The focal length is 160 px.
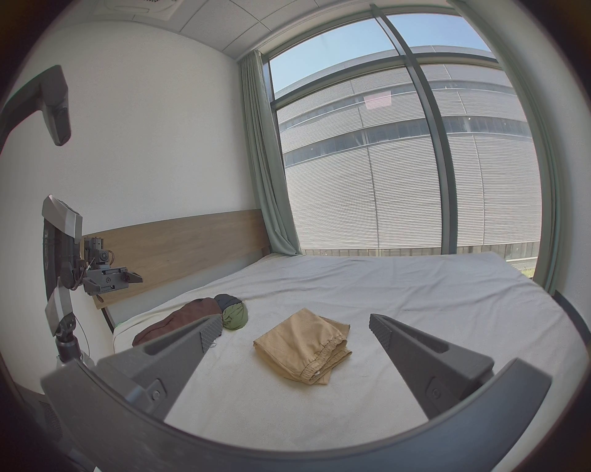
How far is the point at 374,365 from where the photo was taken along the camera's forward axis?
1.036 feet

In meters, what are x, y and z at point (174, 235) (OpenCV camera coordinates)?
(-0.786, -0.010, 0.900)

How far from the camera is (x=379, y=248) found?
4.089 feet

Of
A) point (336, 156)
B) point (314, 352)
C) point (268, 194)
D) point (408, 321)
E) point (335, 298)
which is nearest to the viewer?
point (314, 352)

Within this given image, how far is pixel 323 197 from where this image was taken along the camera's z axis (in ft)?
4.600

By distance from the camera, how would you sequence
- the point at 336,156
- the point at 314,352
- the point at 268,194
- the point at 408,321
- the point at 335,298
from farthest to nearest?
the point at 268,194
the point at 336,156
the point at 335,298
the point at 408,321
the point at 314,352

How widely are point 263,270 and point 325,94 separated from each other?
171.0 cm

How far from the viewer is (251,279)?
1017mm

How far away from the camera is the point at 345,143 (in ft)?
4.040

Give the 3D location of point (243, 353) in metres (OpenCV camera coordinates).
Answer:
(-0.162, 0.374, 0.429)

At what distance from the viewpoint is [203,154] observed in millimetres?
1128

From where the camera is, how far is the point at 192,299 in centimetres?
77.7

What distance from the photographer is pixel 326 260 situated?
1.241m

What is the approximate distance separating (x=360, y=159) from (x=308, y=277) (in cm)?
104.0

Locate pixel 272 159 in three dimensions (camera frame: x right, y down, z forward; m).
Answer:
(-0.209, -0.726, 1.402)

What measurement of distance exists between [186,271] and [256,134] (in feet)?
4.476

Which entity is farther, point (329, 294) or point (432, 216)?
point (432, 216)

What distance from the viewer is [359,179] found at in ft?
4.050

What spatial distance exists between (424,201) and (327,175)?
839 millimetres

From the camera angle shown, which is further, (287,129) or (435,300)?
(287,129)

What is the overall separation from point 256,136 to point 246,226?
0.903 metres

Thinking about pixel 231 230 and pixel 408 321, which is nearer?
pixel 408 321

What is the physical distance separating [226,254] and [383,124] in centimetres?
168.6
